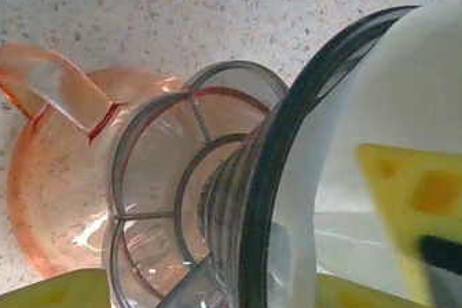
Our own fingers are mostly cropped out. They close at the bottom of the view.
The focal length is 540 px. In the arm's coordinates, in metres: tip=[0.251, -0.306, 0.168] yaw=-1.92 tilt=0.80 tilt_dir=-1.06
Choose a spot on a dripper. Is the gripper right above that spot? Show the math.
Dripper: at (264, 228)
Where the gripper would land: (200, 300)
Error right in the image ≈ 0.008 m
Error up in the image ≈ 0.014 m
Image right, in the arm's axes = (cos(yaw), sin(yaw)) = (cos(-1.92), sin(-1.92)) = (-0.342, -0.940)
Image up, in the arm's axes = (-sin(yaw), cos(yaw)) = (0.940, -0.342)
Move = error right * image right + error up * image up = 0.008 * (-0.342, -0.940) + 0.014 * (0.940, -0.342) = (0.010, -0.012) m
Target = tip + move = (0.251, -0.306) + (0.010, -0.012) = (0.261, -0.318) m
Length of the move = sqrt(0.010^2 + (-0.012)^2) = 0.016 m
Lined up (within 0.02 m)? 0.016 < 0.02, so yes
